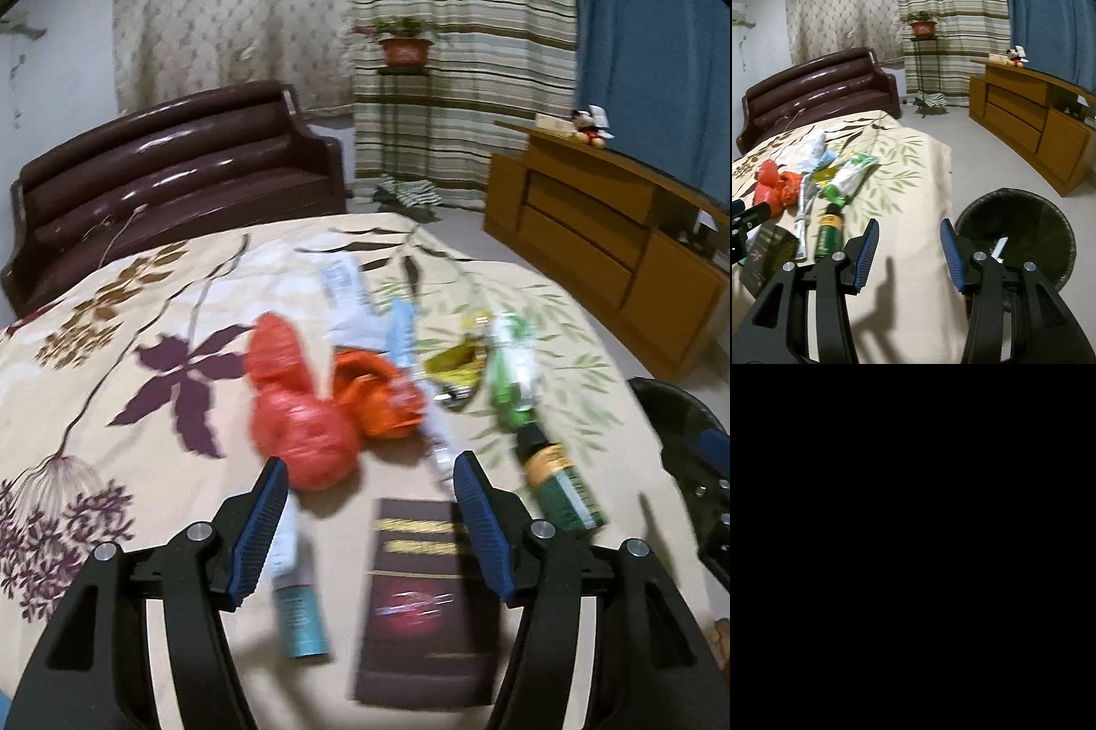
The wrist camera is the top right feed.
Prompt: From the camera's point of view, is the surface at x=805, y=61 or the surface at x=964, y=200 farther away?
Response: The surface at x=805, y=61

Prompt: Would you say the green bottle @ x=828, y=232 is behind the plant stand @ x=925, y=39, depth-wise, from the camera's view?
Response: No

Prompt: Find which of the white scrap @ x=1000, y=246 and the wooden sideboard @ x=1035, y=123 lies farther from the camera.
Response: The wooden sideboard

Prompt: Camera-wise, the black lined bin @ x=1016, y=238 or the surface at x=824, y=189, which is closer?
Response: The surface at x=824, y=189

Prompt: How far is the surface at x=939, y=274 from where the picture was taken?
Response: 133mm

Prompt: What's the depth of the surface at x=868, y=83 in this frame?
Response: 1871mm

